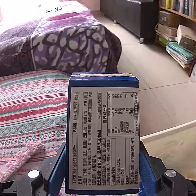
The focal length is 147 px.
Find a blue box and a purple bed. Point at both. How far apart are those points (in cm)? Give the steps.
Blue box: at (103, 133), depth ≈ 10.4 cm
Purple bed: at (15, 47), depth ≈ 43.9 cm
Offset in the image plane ≈ 40.8 cm
Depth offset = 43.9 − 10.4 = 33.5 cm
Total distance = √(offset in the image plane² + depth offset²) = √(40.8² + 33.5²) = 52.8 cm
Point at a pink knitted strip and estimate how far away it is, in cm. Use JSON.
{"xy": [23, 159], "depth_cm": 22.9}
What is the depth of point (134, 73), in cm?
85.4
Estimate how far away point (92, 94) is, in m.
0.110
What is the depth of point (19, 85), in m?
0.390
